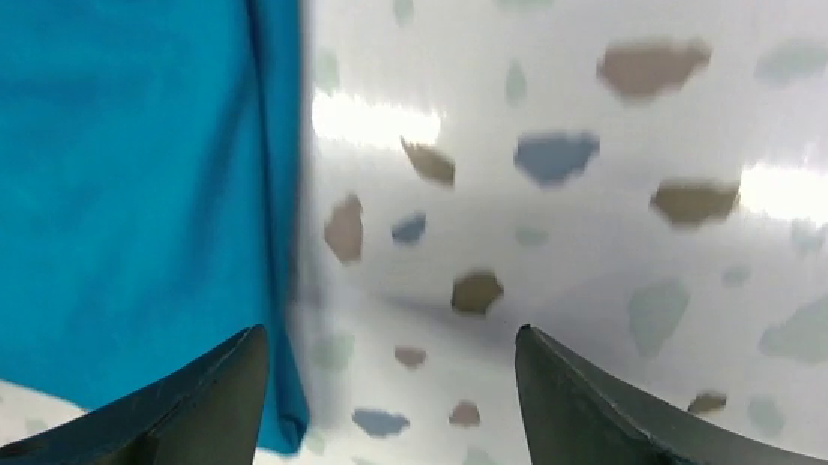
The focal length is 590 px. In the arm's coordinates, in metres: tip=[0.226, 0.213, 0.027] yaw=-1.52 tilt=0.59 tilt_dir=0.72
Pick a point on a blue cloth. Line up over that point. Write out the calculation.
Blue cloth: pixel (102, 50)
Where the gripper would land: (418, 307)
Error right in the picture ≈ -0.082 m
Error up in the picture ≈ 0.067 m
Picture right, in the arm's axes = (cos(yaw), sin(yaw)) = (cos(-1.52), sin(-1.52)) = (0.051, -0.999)
Picture up, in the arm's axes = (-sin(yaw), cos(yaw)) = (0.999, 0.051)
Move = error right * picture right + error up * picture up = -0.082 * (0.051, -0.999) + 0.067 * (0.999, 0.051) = (0.063, 0.085) m
Target = tip + move = (0.226, 0.213) + (0.063, 0.085) = (0.289, 0.298) m
Length of the move = sqrt(0.063^2 + 0.085^2) = 0.106 m
Lined up to begin with (within 0.02 m)? 0.106 >= 0.02, so no
